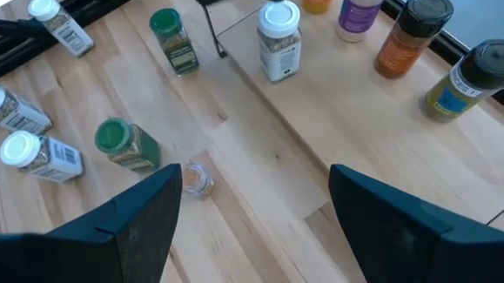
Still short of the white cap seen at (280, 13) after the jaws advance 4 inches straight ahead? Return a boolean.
True
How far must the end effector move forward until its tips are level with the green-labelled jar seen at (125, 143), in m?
0.206
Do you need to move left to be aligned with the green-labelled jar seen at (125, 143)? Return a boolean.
True
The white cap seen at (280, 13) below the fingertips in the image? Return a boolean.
False
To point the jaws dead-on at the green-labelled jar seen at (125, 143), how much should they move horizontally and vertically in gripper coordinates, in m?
0.133 left / 0.077 down
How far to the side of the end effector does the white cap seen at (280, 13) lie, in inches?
1.7 right
